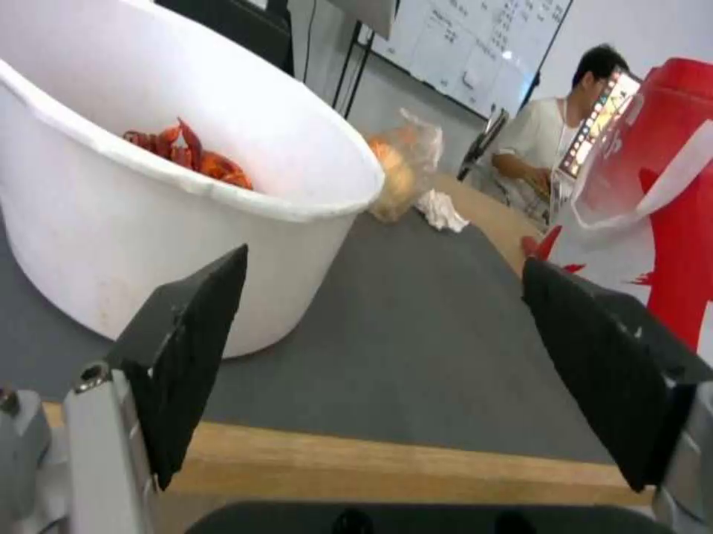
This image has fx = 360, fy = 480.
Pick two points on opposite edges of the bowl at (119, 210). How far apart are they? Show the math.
Actual size ~ 20.5 cm
Opposite edges: (59, 309), (225, 38)
Size in pixels = sqrt((225 - 59)**2 + (309 - 38)**2) = 318 px
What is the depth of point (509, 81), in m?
3.106
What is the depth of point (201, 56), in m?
0.297
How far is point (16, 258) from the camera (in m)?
0.187
